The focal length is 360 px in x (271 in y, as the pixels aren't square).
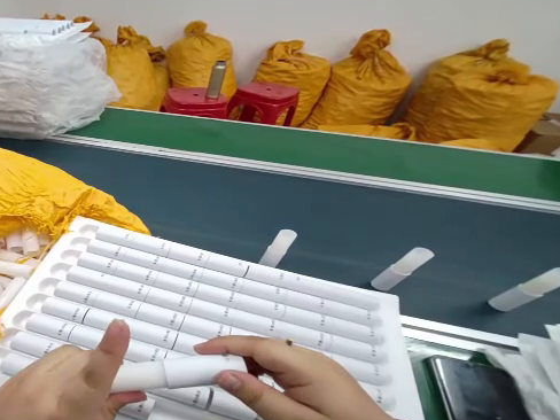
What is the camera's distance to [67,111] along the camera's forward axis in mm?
724

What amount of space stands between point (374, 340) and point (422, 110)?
251.9 centimetres

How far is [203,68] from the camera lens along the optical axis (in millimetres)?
2095

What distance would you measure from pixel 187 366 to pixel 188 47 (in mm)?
2263

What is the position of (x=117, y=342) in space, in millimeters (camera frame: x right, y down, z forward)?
(-80, 94, 170)

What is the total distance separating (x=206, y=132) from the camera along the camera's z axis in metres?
0.98

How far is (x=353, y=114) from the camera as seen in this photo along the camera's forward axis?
260.7 centimetres

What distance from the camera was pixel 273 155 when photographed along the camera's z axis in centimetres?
93.1

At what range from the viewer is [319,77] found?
7.705 feet

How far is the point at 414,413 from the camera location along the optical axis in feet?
1.31

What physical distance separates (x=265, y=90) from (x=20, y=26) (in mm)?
1491

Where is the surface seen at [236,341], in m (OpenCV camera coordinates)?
(-0.026, 0.114, 0.238)

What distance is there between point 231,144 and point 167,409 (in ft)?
2.57

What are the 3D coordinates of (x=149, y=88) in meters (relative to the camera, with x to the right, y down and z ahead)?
(-0.672, -0.876, 1.912)

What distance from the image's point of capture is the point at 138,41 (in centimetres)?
220.8

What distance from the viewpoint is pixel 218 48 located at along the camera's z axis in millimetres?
2136

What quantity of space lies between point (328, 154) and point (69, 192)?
659mm
